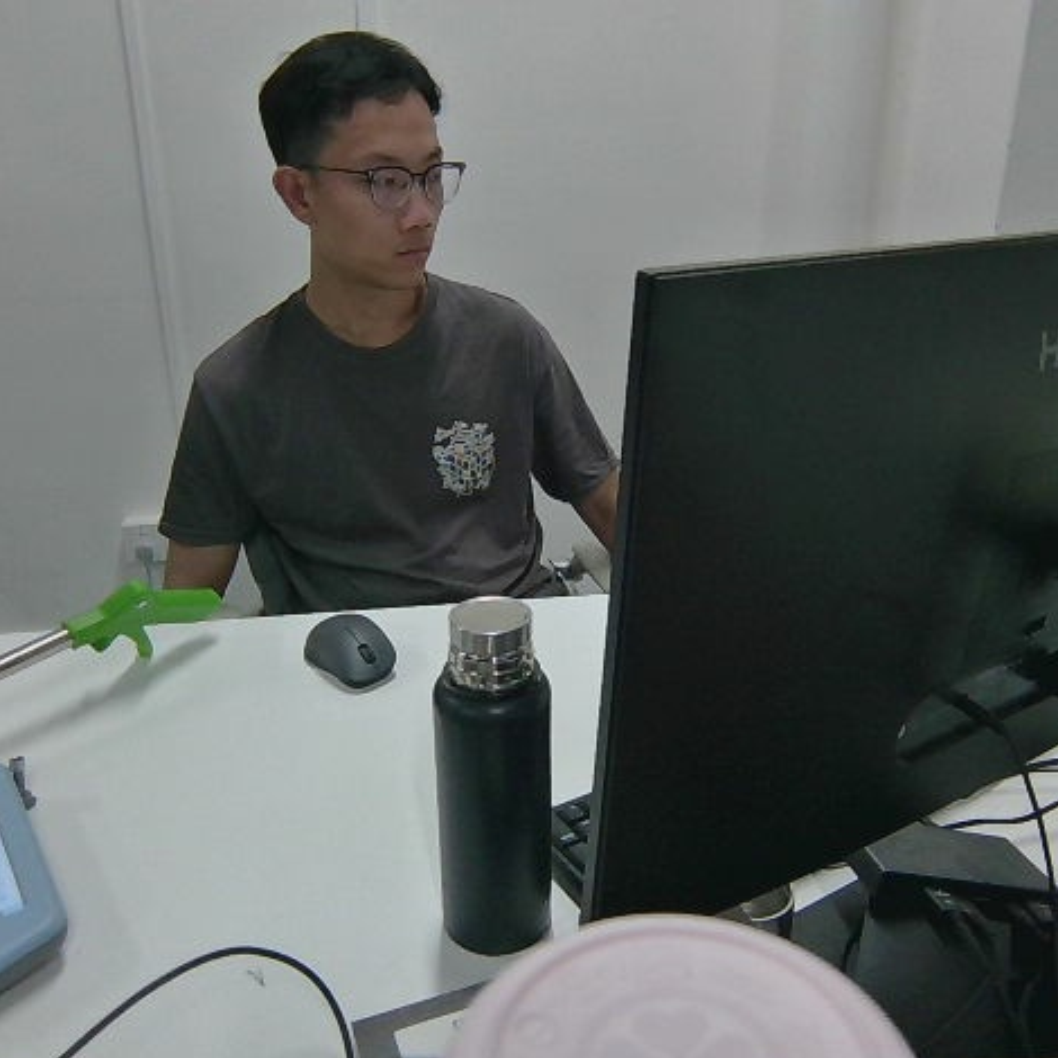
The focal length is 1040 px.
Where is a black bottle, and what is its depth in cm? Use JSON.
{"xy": [494, 692], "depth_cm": 59.6}
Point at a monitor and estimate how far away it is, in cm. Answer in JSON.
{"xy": [874, 440], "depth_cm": 42.9}
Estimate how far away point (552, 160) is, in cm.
213.2
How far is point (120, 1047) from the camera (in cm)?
59.3
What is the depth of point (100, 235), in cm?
200.5
